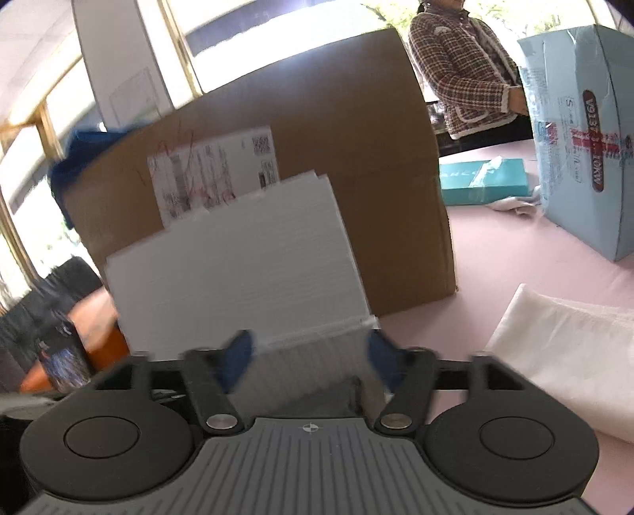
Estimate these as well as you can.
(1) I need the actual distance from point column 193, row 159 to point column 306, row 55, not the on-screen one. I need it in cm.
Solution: 13.8 cm
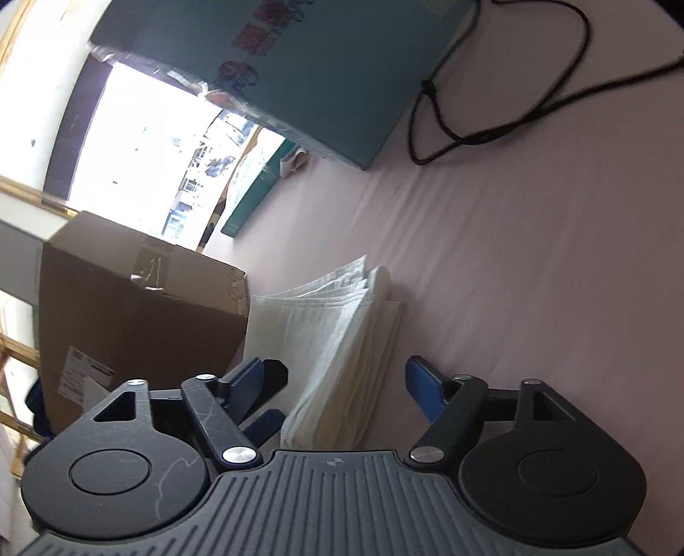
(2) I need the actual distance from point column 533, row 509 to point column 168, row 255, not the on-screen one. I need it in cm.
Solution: 44.8 cm
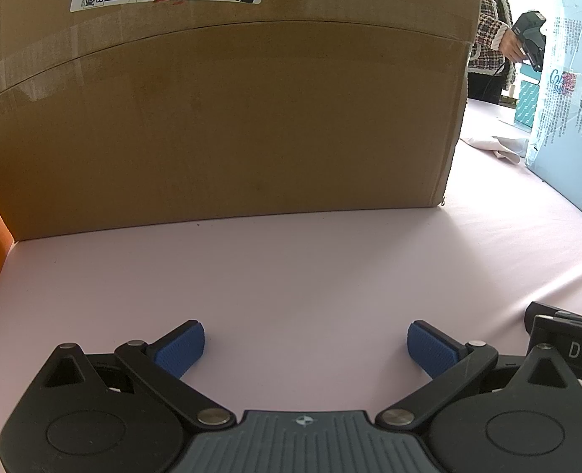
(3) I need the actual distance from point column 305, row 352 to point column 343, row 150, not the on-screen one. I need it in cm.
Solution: 13.6 cm
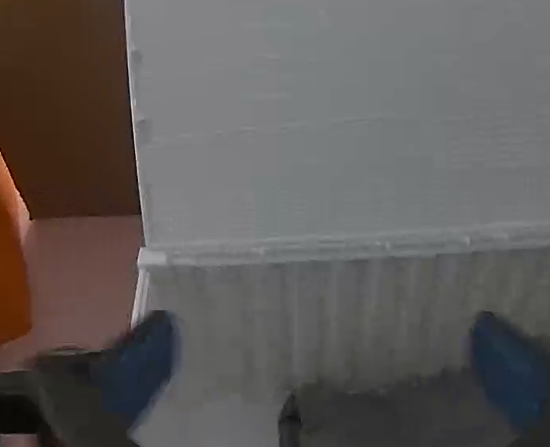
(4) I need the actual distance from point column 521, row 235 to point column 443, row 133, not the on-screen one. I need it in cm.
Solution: 4.4 cm
